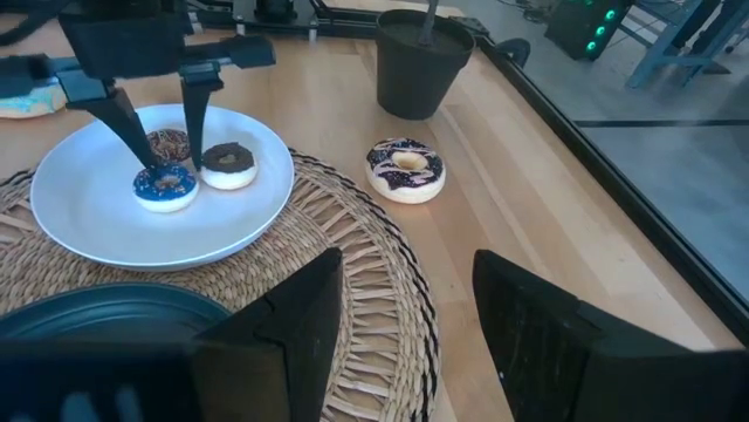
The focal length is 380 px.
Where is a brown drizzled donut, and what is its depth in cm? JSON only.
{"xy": [227, 157], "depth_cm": 34.2}
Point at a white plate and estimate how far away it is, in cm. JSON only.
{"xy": [89, 215], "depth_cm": 29.7}
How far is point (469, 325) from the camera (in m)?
0.304
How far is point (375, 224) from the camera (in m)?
0.352
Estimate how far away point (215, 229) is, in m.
0.312
